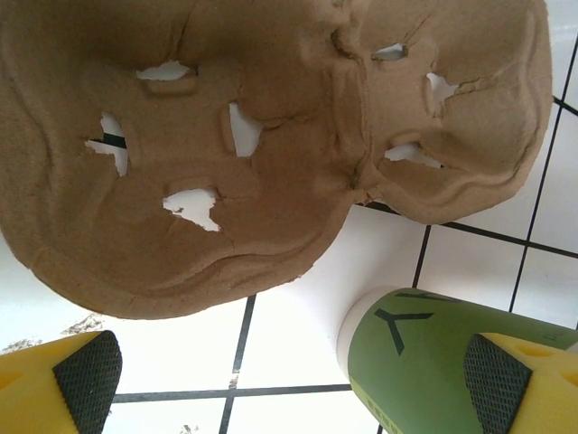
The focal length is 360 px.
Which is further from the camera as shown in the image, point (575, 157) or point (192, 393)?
point (575, 157)

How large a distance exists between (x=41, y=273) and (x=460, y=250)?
21.4 cm

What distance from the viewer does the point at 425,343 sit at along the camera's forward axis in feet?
0.459

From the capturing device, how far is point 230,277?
0.355 feet

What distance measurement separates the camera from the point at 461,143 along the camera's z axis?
0.606 feet

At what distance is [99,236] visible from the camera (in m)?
0.105

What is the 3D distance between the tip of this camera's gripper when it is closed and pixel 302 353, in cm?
9.2

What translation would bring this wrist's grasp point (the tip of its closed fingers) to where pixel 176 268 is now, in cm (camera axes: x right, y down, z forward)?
(-3.4, -2.0, 1.2)

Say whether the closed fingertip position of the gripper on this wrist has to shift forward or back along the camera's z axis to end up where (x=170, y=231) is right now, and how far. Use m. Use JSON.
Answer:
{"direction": "forward", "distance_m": 0.029}

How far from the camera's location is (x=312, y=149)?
0.134 m

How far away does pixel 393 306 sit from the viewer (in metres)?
0.170

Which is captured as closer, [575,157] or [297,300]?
[297,300]

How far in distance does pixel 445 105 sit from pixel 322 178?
9.8 cm

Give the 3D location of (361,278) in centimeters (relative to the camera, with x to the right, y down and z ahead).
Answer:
(3.9, 3.1, 18.9)

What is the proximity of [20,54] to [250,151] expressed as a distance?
0.281 feet

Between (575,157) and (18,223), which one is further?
(575,157)

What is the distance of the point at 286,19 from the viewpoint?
4.53 inches

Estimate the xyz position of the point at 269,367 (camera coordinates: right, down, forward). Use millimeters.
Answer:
(-9, 72, 172)

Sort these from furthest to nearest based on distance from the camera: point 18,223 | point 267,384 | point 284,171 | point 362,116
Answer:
1. point 267,384
2. point 284,171
3. point 362,116
4. point 18,223

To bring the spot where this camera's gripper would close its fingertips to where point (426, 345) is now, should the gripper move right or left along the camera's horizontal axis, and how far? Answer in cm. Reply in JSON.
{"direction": "right", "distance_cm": 5.3}

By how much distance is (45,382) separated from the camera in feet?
0.224

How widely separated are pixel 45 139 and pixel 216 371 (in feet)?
0.388

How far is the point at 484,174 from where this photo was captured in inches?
6.29

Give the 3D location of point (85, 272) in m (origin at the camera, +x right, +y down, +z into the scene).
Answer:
(-0.052, 0.014, 0.091)

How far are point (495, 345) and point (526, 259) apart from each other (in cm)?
21.2

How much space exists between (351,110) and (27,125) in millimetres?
92

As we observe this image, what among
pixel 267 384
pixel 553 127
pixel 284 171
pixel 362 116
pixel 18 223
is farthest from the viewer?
pixel 553 127
